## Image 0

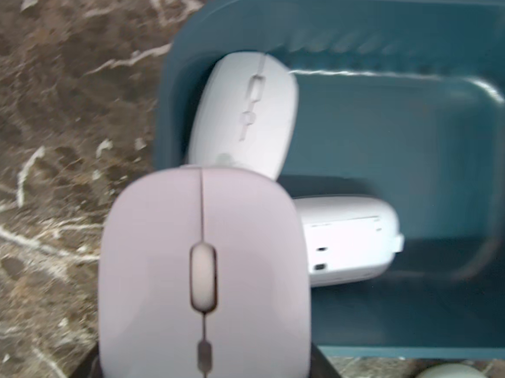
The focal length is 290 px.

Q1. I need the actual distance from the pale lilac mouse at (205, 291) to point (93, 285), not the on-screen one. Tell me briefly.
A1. Going straight from the pale lilac mouse at (205, 291) to point (93, 285) covers 6.3 inches.

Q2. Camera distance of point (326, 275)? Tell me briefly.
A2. The z-distance from the camera to point (326, 275) is 7.4 inches.

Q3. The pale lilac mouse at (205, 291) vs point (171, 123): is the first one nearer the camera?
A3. yes

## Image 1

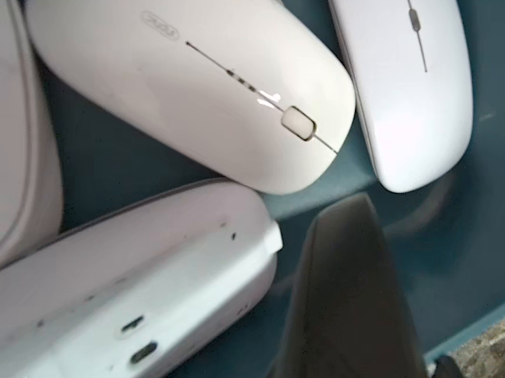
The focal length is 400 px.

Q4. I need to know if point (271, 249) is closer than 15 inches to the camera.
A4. yes

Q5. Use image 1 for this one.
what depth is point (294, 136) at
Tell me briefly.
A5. The camera is separated from point (294, 136) by 5.6 inches.

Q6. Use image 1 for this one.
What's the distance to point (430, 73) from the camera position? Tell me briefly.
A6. The range from the camera to point (430, 73) is 5.8 inches.

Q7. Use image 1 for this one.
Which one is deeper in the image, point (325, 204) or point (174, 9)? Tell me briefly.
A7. Of point (174, 9) and point (325, 204), the more remote from the camera is point (325, 204).

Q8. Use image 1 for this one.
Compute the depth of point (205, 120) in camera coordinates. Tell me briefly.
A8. The estimated depth of point (205, 120) from the camera is 5.2 inches.

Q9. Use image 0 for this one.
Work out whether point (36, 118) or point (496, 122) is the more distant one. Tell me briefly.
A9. Between point (36, 118) and point (496, 122), the object deeper in the scene is point (496, 122).

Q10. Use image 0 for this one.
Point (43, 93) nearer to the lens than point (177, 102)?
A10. no

